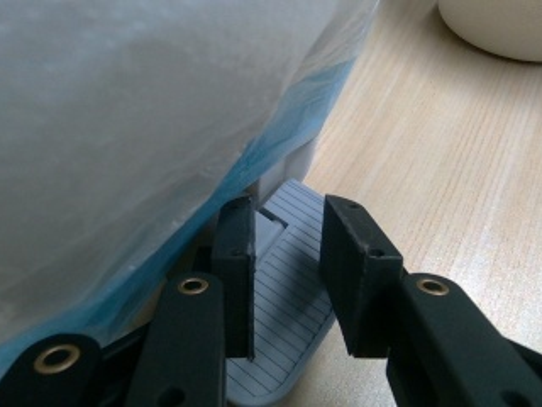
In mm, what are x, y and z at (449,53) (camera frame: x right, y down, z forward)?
(95, -80, 199)

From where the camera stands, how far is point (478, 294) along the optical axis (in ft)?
0.394

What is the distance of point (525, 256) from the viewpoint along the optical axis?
5.07 inches

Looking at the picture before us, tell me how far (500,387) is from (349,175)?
0.364 feet

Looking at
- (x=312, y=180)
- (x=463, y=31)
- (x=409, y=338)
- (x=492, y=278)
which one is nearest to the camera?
(x=409, y=338)

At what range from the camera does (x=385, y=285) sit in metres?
0.068

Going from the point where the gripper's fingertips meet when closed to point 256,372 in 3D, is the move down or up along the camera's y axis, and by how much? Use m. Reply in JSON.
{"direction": "down", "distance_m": 0.029}

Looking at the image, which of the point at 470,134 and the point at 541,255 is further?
the point at 470,134

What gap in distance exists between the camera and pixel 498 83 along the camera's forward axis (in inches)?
7.26

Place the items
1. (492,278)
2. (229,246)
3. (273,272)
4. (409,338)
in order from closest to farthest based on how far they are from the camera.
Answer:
(409,338) → (229,246) → (273,272) → (492,278)

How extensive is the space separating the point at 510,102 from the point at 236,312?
173mm

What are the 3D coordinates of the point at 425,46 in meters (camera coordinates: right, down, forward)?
(0.084, -0.085, 0.202)

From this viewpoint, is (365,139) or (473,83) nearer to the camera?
(365,139)

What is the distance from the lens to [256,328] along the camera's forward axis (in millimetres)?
87

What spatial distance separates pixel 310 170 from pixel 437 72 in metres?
0.096

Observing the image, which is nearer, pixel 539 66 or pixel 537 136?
pixel 537 136

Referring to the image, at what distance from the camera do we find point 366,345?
0.230 feet

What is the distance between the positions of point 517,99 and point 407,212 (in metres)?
0.094

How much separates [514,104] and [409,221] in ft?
0.301

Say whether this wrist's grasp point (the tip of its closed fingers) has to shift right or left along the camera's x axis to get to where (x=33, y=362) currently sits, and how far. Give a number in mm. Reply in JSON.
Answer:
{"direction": "left", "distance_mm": 38}

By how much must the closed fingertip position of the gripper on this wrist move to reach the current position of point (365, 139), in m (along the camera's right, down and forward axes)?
(0.035, -0.035, 0.046)

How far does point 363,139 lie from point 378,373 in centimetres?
9.4

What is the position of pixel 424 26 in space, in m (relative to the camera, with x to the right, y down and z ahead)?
(0.088, -0.102, 0.214)

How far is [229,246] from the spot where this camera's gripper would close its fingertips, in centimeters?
4.0

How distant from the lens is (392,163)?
0.153 metres

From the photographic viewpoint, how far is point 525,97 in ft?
0.587

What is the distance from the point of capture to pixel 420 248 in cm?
13.0
